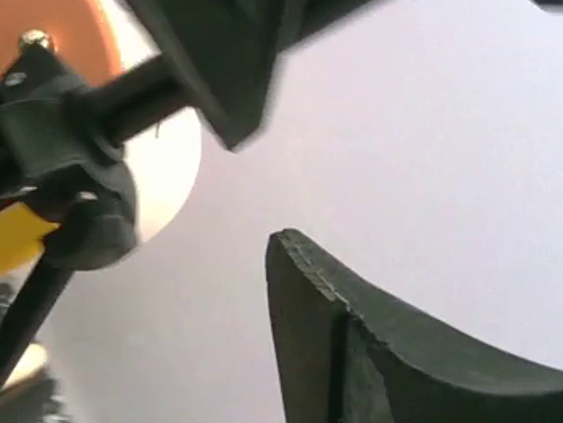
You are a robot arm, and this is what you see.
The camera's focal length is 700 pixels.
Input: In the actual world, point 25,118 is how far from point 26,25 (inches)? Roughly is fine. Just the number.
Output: 11
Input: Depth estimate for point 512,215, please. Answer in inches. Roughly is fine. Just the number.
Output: 25
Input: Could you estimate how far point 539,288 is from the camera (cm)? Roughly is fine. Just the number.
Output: 63
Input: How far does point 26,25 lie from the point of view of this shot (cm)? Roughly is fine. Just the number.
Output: 42
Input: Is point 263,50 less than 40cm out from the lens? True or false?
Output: True
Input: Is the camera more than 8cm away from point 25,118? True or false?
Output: True
